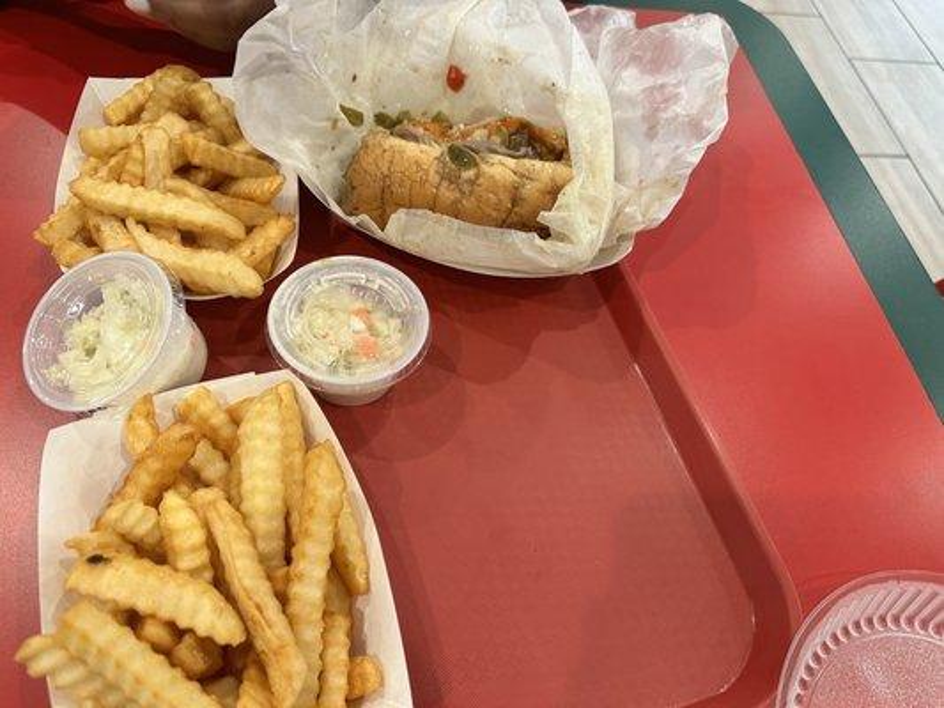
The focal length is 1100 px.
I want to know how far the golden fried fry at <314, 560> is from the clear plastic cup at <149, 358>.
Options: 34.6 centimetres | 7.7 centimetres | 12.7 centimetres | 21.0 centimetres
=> 12.7 centimetres
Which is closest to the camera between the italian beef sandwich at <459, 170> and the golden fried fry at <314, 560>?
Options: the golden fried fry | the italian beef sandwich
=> the golden fried fry
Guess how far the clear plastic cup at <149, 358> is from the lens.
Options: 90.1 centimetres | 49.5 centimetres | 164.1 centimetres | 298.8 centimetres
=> 49.5 centimetres
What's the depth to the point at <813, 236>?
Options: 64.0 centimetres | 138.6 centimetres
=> 64.0 centimetres
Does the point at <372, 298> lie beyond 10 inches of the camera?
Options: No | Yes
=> Yes
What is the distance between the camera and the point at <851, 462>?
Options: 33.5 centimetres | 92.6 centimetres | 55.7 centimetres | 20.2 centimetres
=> 55.7 centimetres
